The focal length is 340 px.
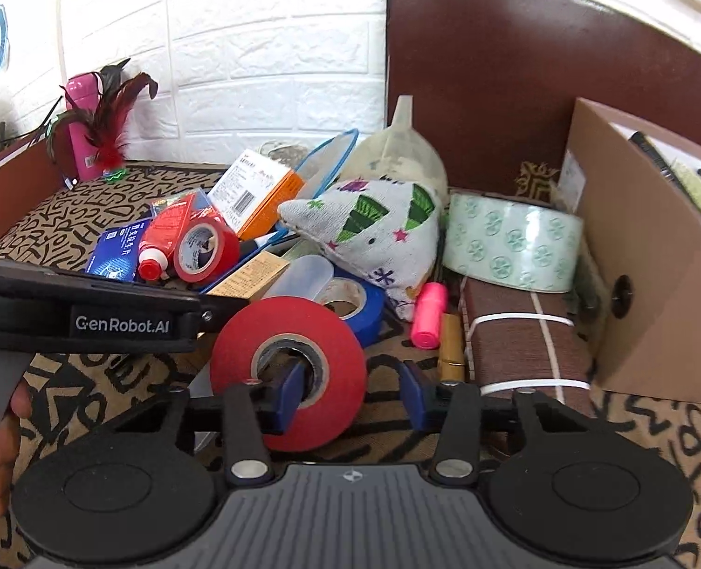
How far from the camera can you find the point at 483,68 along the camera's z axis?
0.973ft

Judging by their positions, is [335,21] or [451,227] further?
[335,21]

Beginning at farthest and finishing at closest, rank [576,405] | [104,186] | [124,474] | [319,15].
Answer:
[104,186]
[319,15]
[576,405]
[124,474]

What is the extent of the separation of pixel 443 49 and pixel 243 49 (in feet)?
0.829

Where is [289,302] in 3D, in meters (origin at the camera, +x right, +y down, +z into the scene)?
(-0.026, 0.008, 0.147)

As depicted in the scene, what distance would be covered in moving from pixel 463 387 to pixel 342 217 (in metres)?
0.127

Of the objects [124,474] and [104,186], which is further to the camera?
[104,186]

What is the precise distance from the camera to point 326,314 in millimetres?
149

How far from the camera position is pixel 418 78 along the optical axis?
1.075 ft

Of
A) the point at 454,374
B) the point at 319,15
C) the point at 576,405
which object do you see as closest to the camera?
the point at 576,405

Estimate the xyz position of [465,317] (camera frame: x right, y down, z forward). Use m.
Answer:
(0.065, 0.019, 0.189)

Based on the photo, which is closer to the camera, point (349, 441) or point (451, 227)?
point (349, 441)

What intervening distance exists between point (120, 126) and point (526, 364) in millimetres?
579

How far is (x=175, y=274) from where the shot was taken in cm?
24.7

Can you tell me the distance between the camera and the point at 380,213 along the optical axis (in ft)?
0.661

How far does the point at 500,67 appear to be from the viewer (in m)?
0.289

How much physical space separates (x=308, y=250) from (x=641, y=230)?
8.46 inches

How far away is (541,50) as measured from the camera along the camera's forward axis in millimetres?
261

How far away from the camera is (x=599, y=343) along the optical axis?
7.15 inches

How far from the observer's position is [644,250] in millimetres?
142

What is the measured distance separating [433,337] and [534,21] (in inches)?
13.17

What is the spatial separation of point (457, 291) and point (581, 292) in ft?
0.273

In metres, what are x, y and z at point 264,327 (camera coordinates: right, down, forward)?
(-0.036, 0.018, 0.144)
